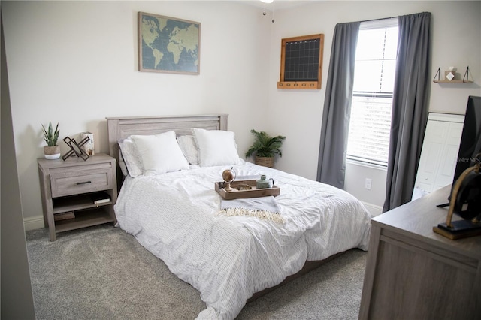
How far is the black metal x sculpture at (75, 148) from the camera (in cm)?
320.9
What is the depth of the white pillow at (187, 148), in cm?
375.2
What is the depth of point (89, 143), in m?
3.275
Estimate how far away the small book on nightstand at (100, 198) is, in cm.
331.2
